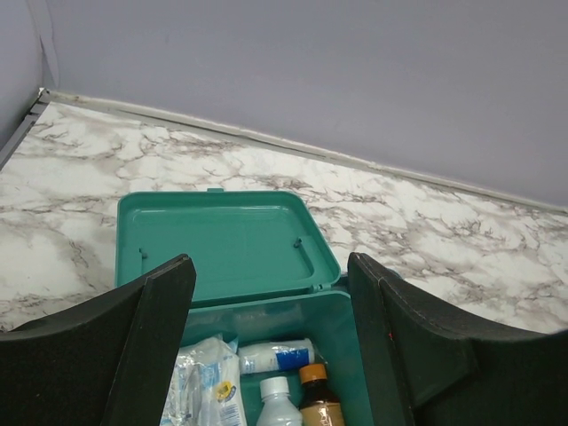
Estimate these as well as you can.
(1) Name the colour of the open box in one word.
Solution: Green
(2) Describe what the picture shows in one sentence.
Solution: Two dark gripper fingers reach over an open green box holding bottles and clear plastic packets, on a white marble-patterned surface in front of a plain grey wall or panel.
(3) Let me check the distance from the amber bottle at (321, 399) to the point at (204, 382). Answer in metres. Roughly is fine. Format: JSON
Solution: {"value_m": 0.13}
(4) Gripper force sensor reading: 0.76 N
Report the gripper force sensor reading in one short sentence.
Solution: The gripper force sensor reads 0.76 N.
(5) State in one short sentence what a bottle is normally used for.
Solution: A bottle is normally used for storing liquids or other contents.
